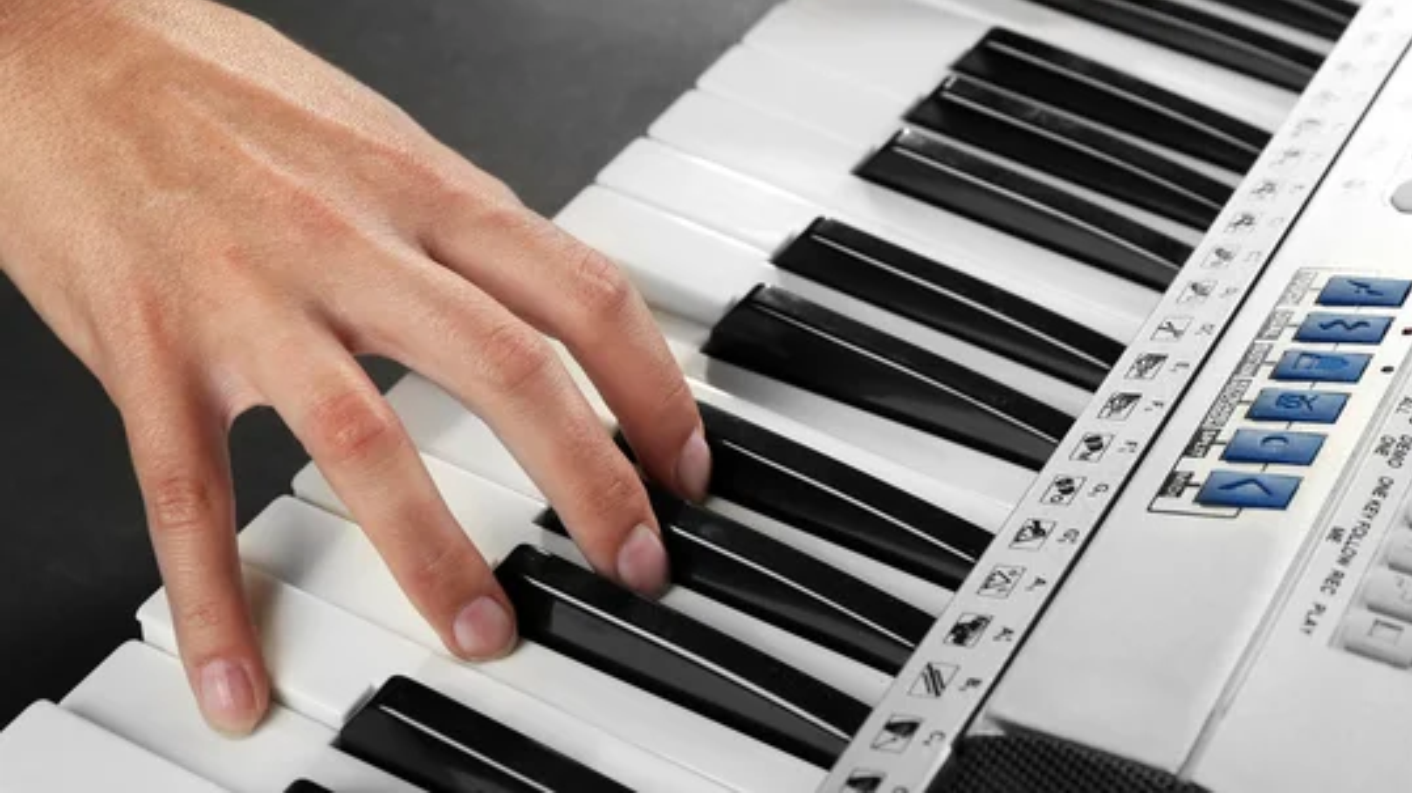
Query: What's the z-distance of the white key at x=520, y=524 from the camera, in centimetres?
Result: Somewhere near 71 cm.
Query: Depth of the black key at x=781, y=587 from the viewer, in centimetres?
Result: It's 69 cm away.
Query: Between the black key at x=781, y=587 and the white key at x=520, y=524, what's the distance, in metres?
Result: Estimated: 0.05 m.
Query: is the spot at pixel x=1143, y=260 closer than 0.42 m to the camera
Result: No
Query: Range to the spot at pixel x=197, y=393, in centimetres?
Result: It's about 69 cm away.
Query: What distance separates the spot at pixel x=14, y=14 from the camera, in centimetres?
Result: About 73 cm.
